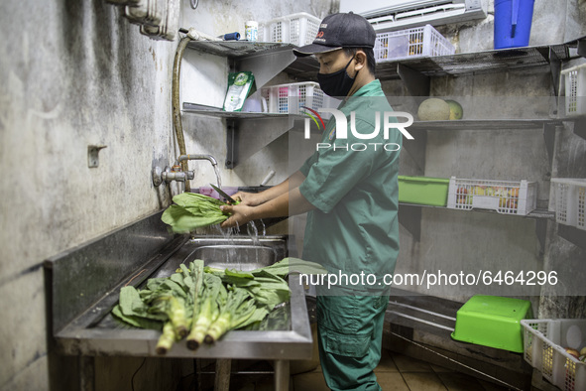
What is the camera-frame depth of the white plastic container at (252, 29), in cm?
268.4
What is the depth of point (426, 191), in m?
2.828
